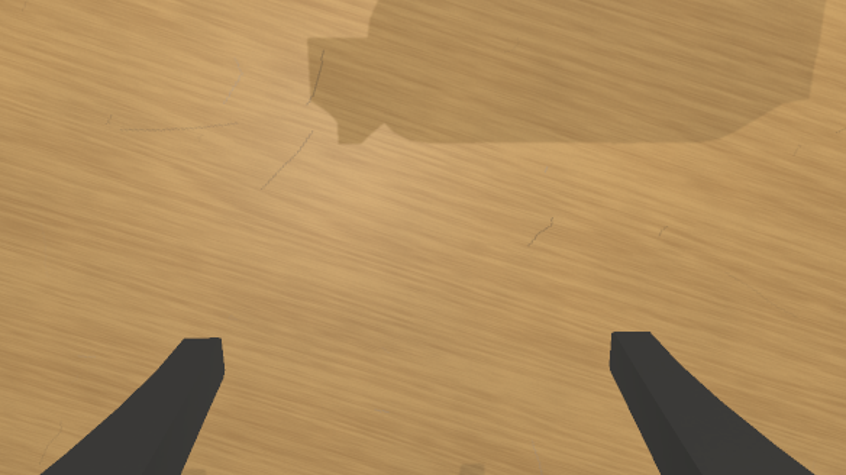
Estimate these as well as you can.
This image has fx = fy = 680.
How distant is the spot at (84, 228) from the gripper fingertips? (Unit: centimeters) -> 16.6
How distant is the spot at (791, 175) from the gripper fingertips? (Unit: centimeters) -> 16.5
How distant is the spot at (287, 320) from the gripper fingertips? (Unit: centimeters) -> 13.0
